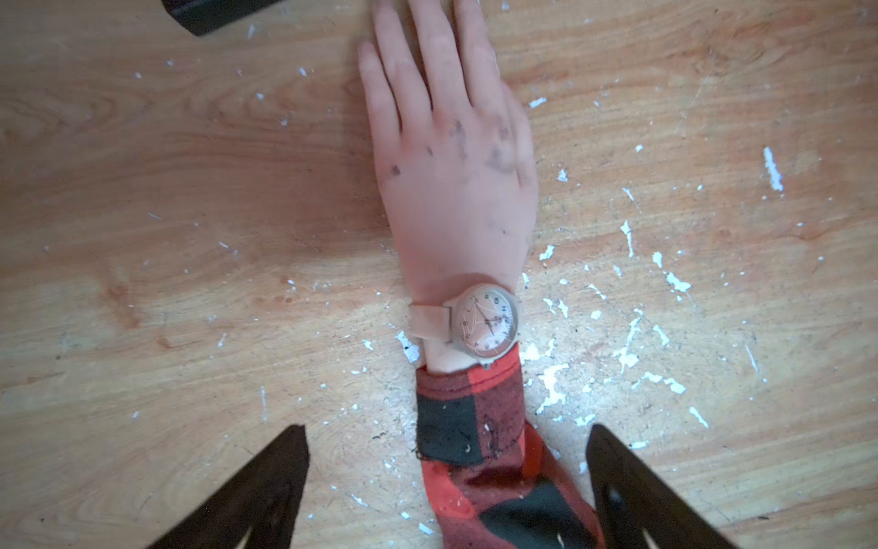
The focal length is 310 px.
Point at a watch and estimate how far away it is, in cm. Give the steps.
Pixel: (473, 323)
Edges: (453, 346), (479, 284)
Span in pixels = sqrt((479 - 453)^2 + (346 - 284)^2) = 67 px
Real span ≈ 2.8 cm
Depth = focal length * real span / span in pixels = 310 * 2.8 / 67 = 13.0 cm
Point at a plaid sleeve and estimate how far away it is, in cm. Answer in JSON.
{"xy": [504, 496], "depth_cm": 14.3}
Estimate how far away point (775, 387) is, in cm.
21.1
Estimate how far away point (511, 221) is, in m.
0.150
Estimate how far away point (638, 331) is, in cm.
20.0
